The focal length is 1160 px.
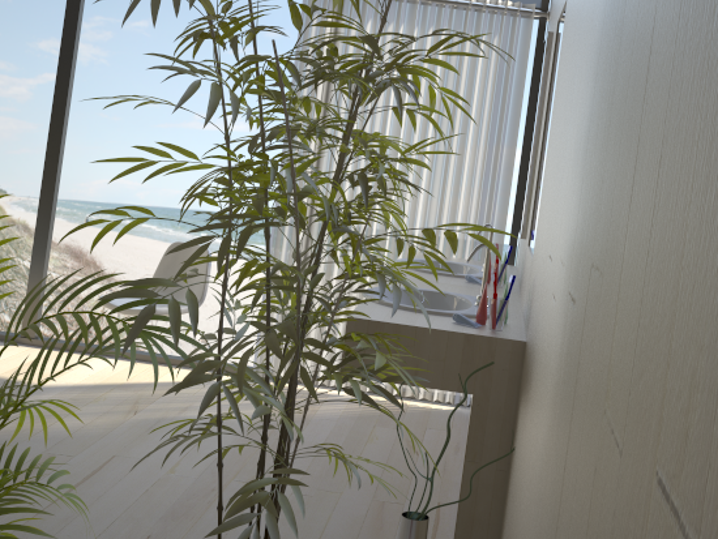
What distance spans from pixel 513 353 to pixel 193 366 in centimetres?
130

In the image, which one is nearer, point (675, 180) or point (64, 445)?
point (675, 180)

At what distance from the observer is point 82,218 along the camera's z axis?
1621cm

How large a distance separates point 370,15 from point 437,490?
251 cm

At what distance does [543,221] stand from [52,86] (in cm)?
1359

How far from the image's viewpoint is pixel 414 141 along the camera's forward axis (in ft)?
19.2

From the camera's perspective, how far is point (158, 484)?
4254 mm

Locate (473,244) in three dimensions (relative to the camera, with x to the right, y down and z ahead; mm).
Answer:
(580, -125, 5861)

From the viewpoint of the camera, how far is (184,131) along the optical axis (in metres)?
16.3

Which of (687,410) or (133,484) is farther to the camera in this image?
(133,484)

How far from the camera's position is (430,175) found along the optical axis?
19.3ft

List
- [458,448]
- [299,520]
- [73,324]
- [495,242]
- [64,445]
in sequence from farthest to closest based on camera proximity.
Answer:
[73,324]
[495,242]
[458,448]
[64,445]
[299,520]

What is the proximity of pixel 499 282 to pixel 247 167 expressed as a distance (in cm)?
254

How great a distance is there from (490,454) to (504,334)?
350 millimetres

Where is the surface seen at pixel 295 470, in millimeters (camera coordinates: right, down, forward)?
(-115, 373, 2241)

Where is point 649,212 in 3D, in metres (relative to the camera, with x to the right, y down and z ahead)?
(0.26, -0.05, 1.03)

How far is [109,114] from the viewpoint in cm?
1610

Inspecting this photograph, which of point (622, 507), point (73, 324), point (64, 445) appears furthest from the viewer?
point (73, 324)

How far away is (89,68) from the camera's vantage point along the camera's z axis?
15933 mm

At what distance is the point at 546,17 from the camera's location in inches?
225

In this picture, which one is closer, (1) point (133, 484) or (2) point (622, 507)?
(2) point (622, 507)

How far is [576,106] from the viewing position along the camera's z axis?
2.37 meters

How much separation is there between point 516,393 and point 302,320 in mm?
1216
